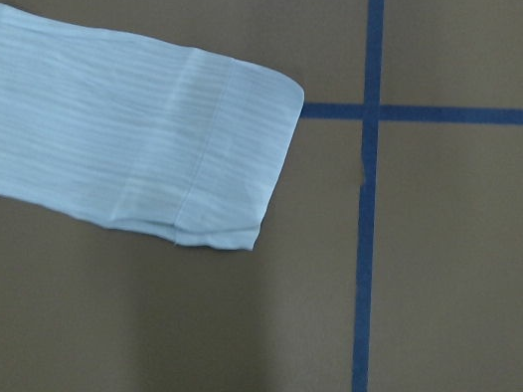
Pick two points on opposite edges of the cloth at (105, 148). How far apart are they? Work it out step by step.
True size ~ 12.2 cm
Edges: (88, 220), (133, 34)
Apparent size = sqrt((133 - 88)**2 + (220 - 34)**2) = 191 px
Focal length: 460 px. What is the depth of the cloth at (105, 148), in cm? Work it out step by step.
Depth = focal length * true size / apparent size = 460 * 12.2 / 191 = 29.4 cm
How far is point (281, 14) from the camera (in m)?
0.29
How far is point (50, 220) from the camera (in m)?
0.30
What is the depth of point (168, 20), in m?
0.29
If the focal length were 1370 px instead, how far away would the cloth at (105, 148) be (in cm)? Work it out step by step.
Depth = focal length * true size / apparent size = 1370 * 12.2 / 191 = 87.5 cm
